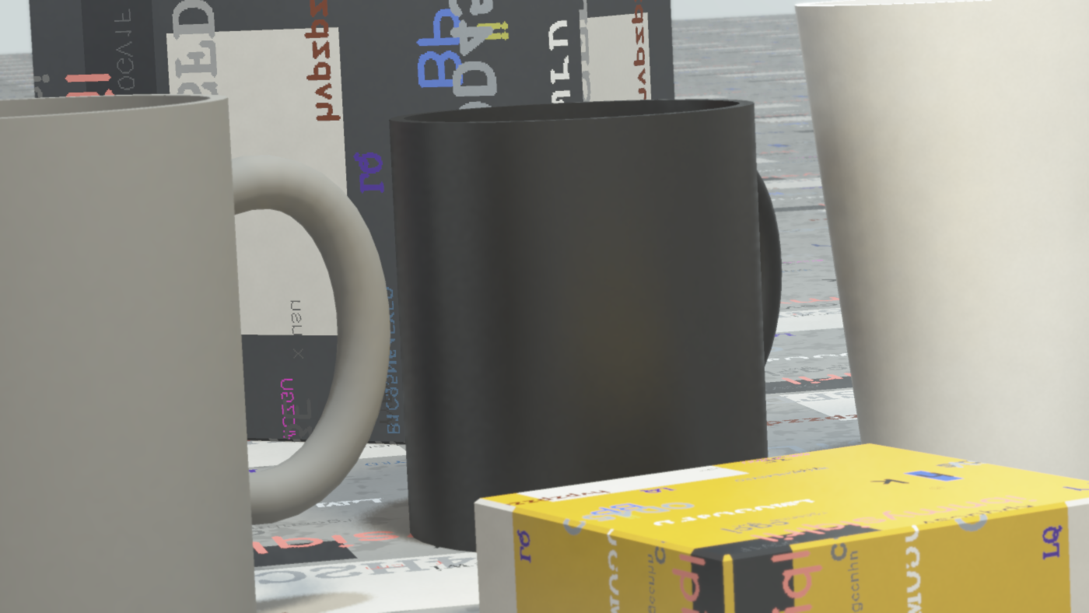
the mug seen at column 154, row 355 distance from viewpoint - 55.9 centimetres
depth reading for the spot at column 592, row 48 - 80.9 centimetres
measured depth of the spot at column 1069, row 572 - 57.8 centimetres
